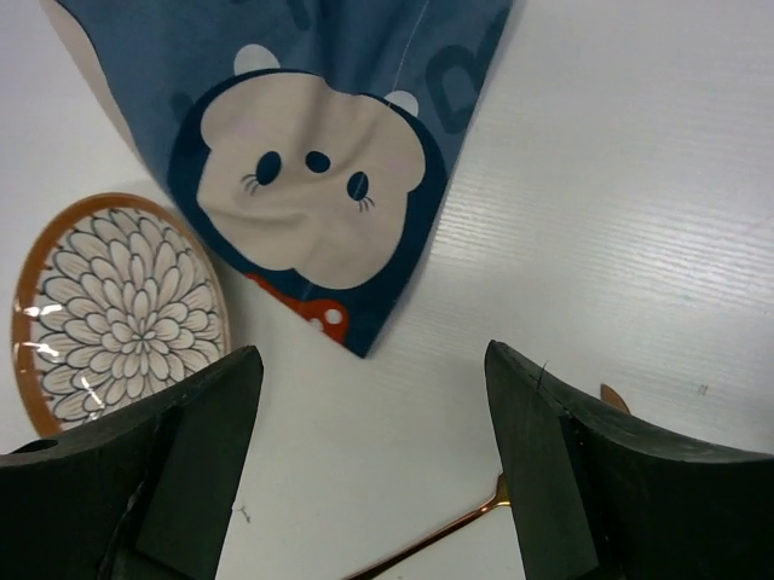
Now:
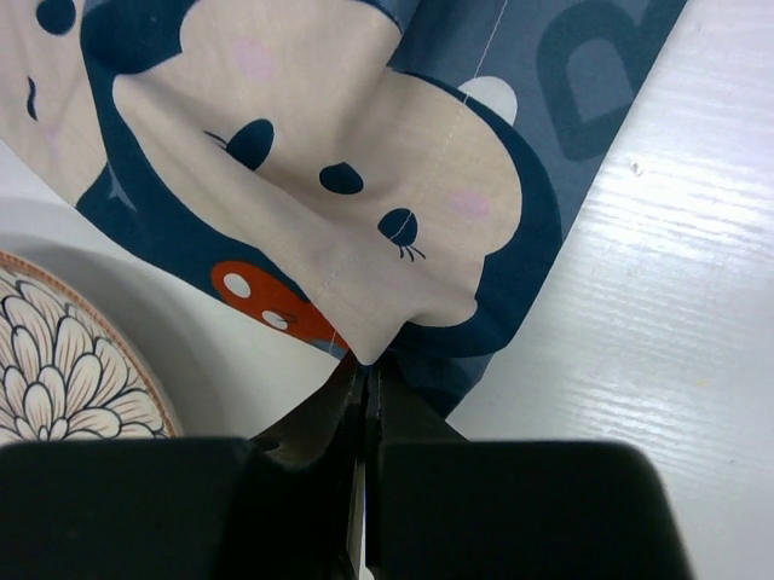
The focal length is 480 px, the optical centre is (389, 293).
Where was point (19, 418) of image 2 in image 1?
[129, 315]
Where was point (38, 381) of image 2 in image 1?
[142, 288]
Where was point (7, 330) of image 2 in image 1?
[128, 257]
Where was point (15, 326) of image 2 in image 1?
[132, 255]
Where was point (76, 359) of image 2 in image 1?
[166, 271]
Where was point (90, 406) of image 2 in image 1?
[171, 302]
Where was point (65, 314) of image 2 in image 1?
[163, 240]
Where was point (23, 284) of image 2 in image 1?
[141, 220]
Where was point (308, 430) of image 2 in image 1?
on the gripper
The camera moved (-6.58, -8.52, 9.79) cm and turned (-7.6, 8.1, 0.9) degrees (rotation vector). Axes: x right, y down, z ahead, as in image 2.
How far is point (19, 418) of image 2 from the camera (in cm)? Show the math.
Same point in image 1: (129, 315)
Lens distortion: small
Corrected for the turn = (129, 315) rotated by (7.6, -8.1, -0.9) degrees = (32, 255)
Disparity in y = 255 - 418 = -163 px
Pixels from centre = 255 - 293 = -38 px
Depth = (focal length * move down - pixels from centre * move ahead) / disparity = (480 * (-8.52) - (-38) * 9.79) / (-163) = (-4089.6 - (-372.02)) / (-163) = -3717.58 / (-163) = 22.8 cm
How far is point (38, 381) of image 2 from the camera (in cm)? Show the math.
Same point in image 1: (142, 288)
Lens distortion: small
Corrected for the turn = (142, 288) rotated by (7.6, -8.1, -0.9) degrees = (45, 225)
Disparity in y = 225 - 381 = -156 px
Pixels from centre = 225 - 293 = -68 px
Depth = (focal length * move down - pixels from centre * move ahead) / disparity = (480 * (-8.52) - (-68) * 9.79) / (-156) = (-4089.6 - (-665.72)) / (-156) = -3423.88 / (-156) = 21.9 cm
